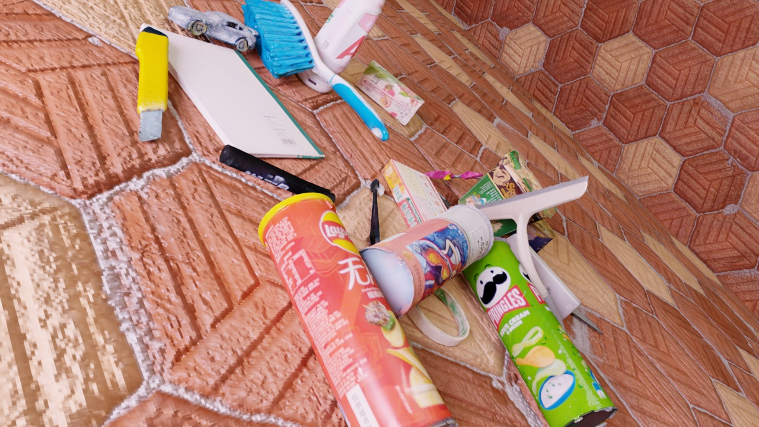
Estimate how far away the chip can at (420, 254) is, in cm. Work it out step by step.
Edge pixels: (378, 285), (490, 221)
Actual span parallel to the image plane ≈ 13.2 cm
Span in pixels = √((490 − 378)² + (285 − 221)²) = 129 px
Focal length ≈ 540 px
Depth = focal length × actual span / span in pixels = 540 × 13.2 / 129 = 55.3 cm
